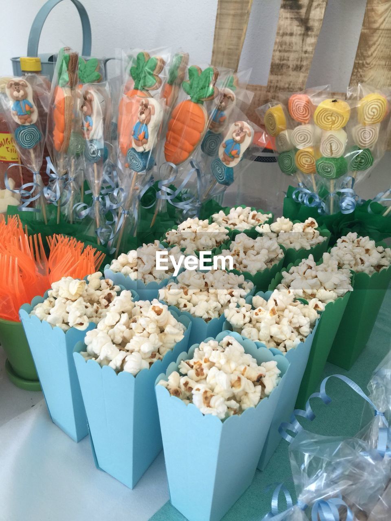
[request] Which of the two, the wooden skewer stick seen at (97, 200) or the spot at pixel (156, 273), is further from the camera? Tell me briefly.
[reply] The wooden skewer stick seen at (97, 200), by depth.
[request] Which is closer to where the photo was taken from, the blue scalloped popcorn box seen at (124, 413) or the carrot-shaped cookie pop seen at (190, 115)? Answer in a sentence.
[reply] The blue scalloped popcorn box is in front.
[request] the spot at pixel (163, 8) vs the spot at pixel (189, 196), which is further away
Answer in a sentence.
[reply] I think the spot at pixel (163, 8).
[request] Please determine how far apart the blue scalloped popcorn box seen at (124, 413) and the carrot-shaped cookie pop seen at (190, 115) are. Roughly is fine. Tell me briefly.
[reply] ~325mm
[request] What's the distance to the spot at pixel (236, 389) from the camera position? Roughly is fine. Tell me briefly.
[reply] 440mm from the camera.
